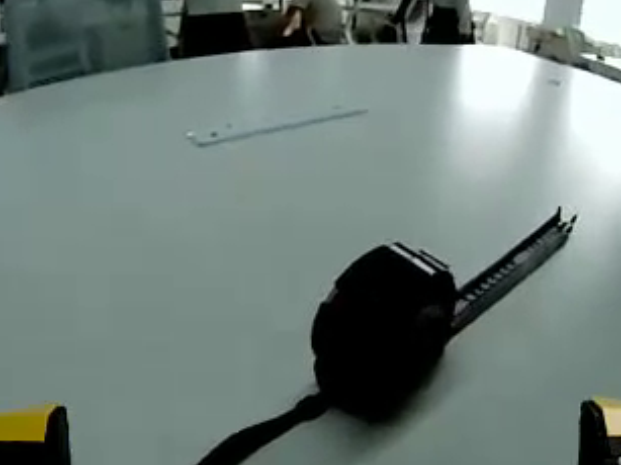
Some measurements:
nearest to cam (point [417, 106]|point [595, 302]) - point [595, 302]
point [389, 116]-point [615, 69] closer to camera - point [389, 116]
depth at point [334, 170] - 51 cm
camera depth of point [575, 346] - 28 cm
distance between point [615, 69] and point [389, 116] - 418 cm
camera depth of point [197, 294] - 32 cm
line length point [197, 294] to point [334, 170] - 26 cm
